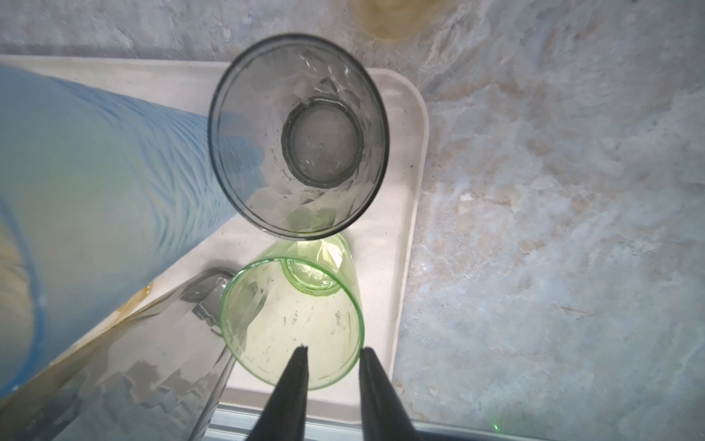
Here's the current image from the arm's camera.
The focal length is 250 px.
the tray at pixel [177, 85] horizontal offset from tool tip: left: 11 cm
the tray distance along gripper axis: 13 cm
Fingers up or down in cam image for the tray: up
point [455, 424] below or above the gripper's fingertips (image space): below
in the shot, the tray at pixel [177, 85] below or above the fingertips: above
